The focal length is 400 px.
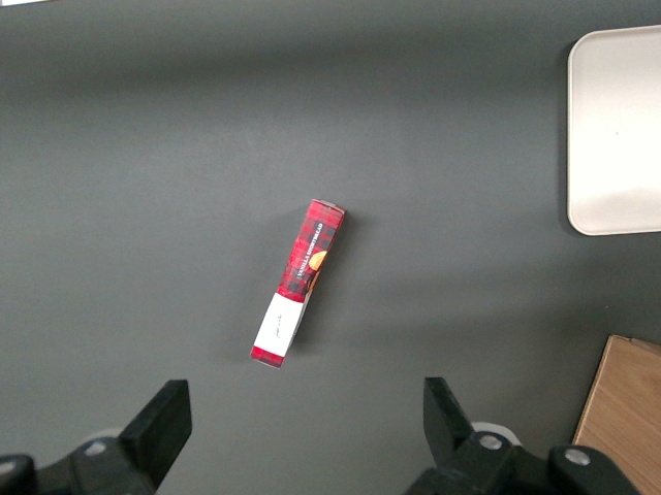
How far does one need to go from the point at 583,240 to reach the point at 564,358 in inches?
6.68

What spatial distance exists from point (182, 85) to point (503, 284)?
0.520 metres

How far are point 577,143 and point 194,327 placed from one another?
0.591 meters

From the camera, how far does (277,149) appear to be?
21.55 inches

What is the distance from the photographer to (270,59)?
532 mm

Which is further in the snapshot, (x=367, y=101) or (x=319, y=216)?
(x=367, y=101)

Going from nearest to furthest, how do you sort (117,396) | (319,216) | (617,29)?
(319,216) < (617,29) < (117,396)

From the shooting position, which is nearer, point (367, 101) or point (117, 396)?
point (367, 101)

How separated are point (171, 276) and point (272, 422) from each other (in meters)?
0.261

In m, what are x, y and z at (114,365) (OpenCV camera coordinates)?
(-0.327, 0.168, 0.593)

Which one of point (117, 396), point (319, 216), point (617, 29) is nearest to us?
point (319, 216)

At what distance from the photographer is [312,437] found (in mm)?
599

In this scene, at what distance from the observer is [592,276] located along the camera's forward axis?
1.828 ft

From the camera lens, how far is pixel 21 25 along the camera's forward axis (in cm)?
53.4

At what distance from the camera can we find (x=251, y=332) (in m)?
0.586

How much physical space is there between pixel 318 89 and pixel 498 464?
0.523 m

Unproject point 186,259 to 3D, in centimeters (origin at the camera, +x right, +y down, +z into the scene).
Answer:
(-20.9, 0.9, 56.9)

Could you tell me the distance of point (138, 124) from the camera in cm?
54.8

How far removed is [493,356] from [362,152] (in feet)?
1.134

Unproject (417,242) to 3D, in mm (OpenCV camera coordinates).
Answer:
(117, -14, 557)

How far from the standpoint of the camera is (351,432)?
23.54 inches

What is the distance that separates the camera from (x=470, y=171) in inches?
21.38
